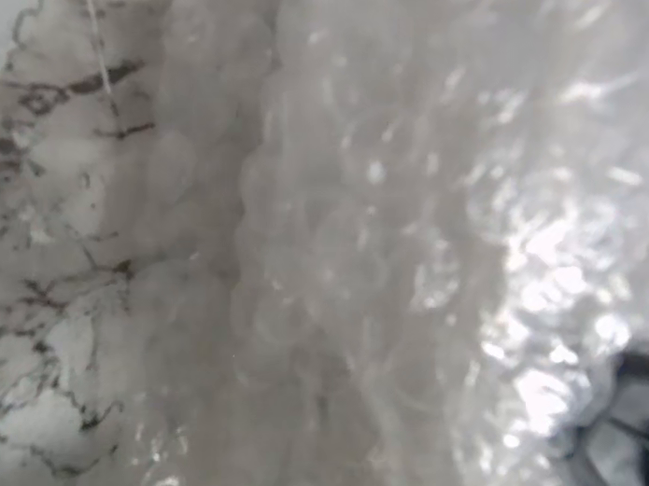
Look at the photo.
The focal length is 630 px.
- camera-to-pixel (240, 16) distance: 98 mm.
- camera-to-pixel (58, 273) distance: 83 mm.
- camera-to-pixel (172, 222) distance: 97 mm.
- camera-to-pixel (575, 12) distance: 69 mm.
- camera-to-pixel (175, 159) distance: 96 mm.
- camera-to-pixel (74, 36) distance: 81 mm.
